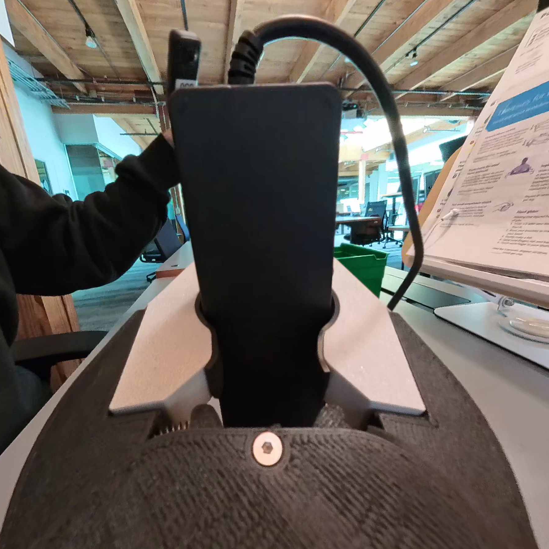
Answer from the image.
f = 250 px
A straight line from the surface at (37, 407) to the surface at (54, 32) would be 5325 millimetres long.
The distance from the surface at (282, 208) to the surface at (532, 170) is 421 millimetres.
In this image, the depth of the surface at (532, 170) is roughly 323 millimetres.
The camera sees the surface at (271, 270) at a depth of 83 millimetres.
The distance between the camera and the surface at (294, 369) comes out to 96 millimetres.
